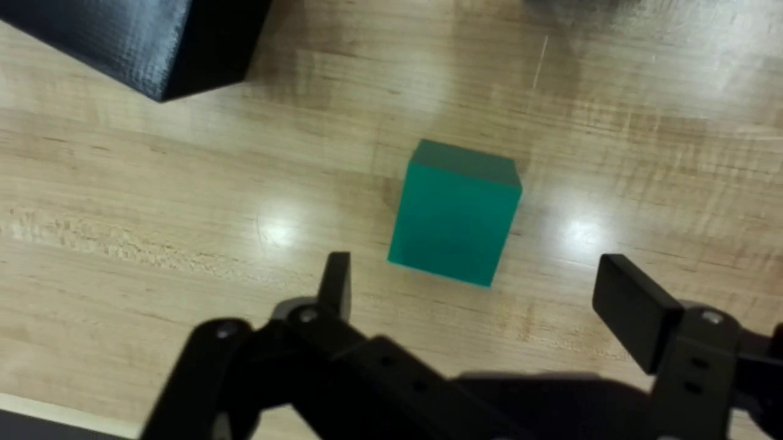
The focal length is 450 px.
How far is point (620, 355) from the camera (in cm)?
24.5
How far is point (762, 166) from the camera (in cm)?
19.8
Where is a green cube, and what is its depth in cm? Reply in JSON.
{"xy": [463, 187], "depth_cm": 16.6}
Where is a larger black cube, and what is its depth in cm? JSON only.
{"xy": [172, 46], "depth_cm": 14.1}
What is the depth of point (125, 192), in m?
0.244
